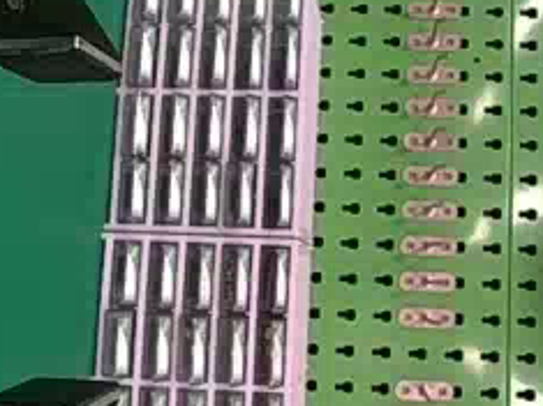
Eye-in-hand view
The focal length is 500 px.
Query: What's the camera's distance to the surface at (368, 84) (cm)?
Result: About 72.3 centimeters
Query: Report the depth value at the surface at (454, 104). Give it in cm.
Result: About 69.5 centimeters
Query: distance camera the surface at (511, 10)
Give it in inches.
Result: About 27.6 inches
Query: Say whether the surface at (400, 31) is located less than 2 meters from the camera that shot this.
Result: Yes
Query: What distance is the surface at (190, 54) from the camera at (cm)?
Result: About 60.9 centimeters
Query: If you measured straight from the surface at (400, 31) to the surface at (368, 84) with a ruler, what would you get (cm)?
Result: About 9.4 centimeters
